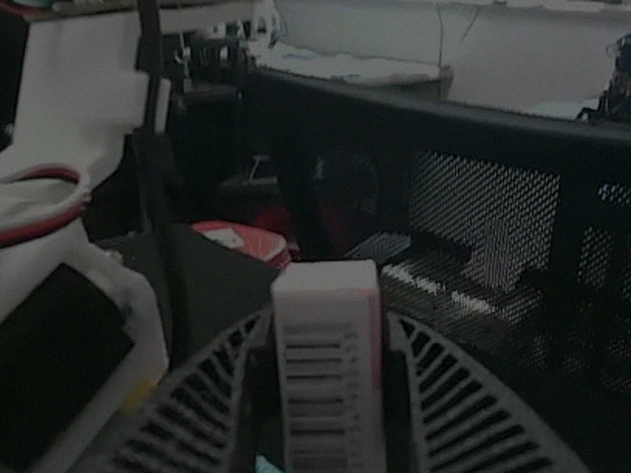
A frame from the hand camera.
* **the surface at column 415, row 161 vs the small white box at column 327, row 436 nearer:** the small white box at column 327, row 436
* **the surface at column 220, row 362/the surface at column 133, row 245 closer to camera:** the surface at column 220, row 362
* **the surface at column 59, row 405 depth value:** 137 millimetres
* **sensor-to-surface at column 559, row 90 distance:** 2141 millimetres
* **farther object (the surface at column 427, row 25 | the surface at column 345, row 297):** the surface at column 427, row 25
